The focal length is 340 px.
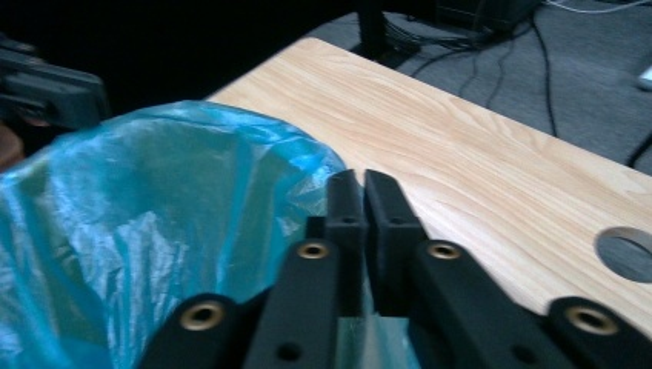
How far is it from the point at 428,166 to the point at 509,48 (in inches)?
53.57

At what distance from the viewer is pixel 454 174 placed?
35.6 cm

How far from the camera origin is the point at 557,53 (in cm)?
133.2

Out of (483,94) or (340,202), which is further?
(483,94)

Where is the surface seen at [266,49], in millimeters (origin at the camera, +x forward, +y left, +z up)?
(1463, 257, 589)

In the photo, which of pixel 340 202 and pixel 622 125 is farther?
pixel 622 125

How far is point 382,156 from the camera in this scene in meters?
0.394

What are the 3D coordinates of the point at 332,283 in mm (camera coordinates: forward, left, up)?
(60, -1, -18)

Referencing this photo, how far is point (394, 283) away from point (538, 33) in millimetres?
1766

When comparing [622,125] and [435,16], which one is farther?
[435,16]

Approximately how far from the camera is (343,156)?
0.408m

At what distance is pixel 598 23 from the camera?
138.0cm

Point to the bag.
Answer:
[154,223]

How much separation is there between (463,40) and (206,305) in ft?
5.399

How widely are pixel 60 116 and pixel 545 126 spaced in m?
1.302

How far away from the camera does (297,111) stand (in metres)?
0.485

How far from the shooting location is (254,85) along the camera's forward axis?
0.559m

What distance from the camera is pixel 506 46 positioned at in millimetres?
1426
